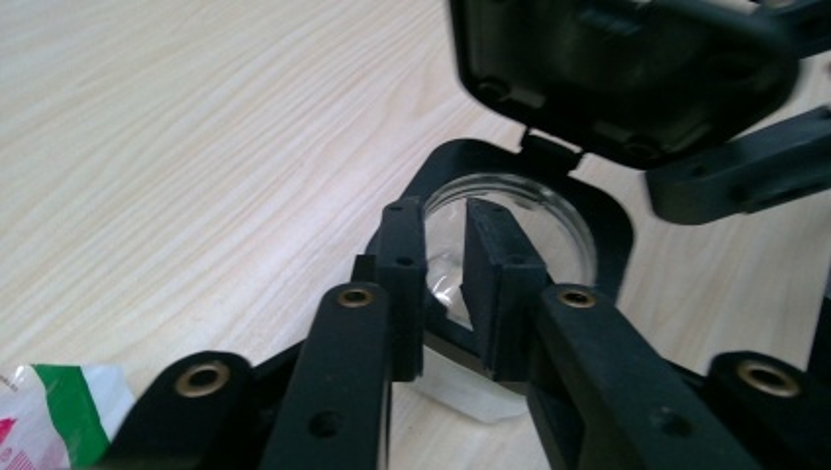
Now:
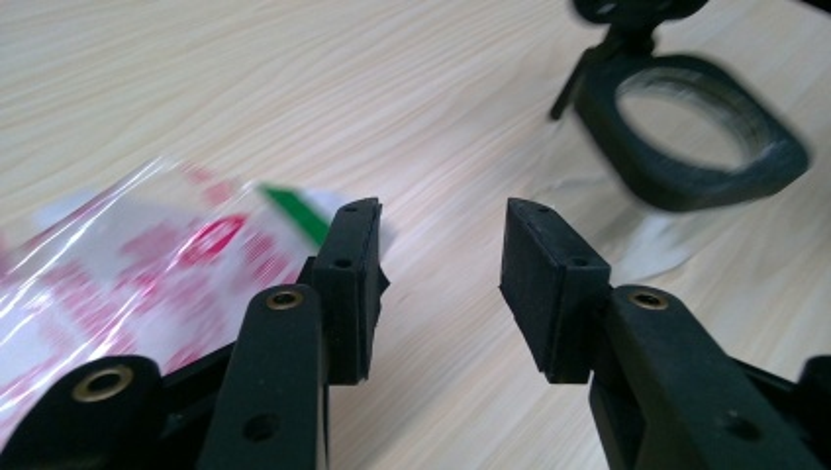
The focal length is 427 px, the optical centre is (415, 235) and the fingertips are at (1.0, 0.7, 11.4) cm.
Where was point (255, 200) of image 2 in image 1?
[26, 394]
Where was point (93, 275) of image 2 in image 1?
out of view
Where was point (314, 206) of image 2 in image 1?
[92, 397]
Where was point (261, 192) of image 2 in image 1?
[34, 380]
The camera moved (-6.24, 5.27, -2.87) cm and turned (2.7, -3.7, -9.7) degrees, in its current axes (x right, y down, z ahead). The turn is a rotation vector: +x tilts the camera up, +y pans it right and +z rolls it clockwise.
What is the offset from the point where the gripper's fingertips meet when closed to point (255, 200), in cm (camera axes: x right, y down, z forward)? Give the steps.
Same point in image 1: (26, 394)
Lens distortion: small
Corrected for the turn = (26, 394) rotated by (-2.7, 3.7, 9.7) degrees = (47, 344)
Parallax in x = 47 - 255 = -208 px
Pixels from centre = 47 - 415 = -368 px
Depth = (focal length * move right - pixels from centre * move ahead) / parallax = (427 * (-6.24) - (-368) * (-2.87)) / (-208) = (-2664.48 - 1056.16) / (-208) = -3720.64 / (-208) = 17.9 cm
Right of the camera = (x - centre x) * depth / focal length = (255 - 415) * 17.9 / 427 = -6.7 cm
Down from the camera = (y - centre y) * depth / focal length = (200 - 235) * 17.9 / 427 = -1.5 cm
Offset = (right, down, depth) - fingertips = (-6.7, -1.5, 17.9) - (1.0, 0.7, 11.4) = (-7.7, -2.2, 6.5) cm
Would the fingertips close on that exact spot? no
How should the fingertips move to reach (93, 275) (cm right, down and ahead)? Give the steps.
Same point in image 1: out of view, so can't triangulate
Depth: about 15.2 cm
Right of the camera = (x - centre x) * depth / focal length = (93 - 415) * 15.2 / 427 = -11.5 cm
Down from the camera = (y - centre y) * depth / focal length = (275 - 235) * 15.2 / 427 = 1.4 cm
Offset = (right, down, depth) - fingertips = (-11.5, 1.4, 15.2) - (1.0, 0.7, 11.4) = (-12.5, 0.7, 3.8) cm
Would the fingertips close on that exact spot? no
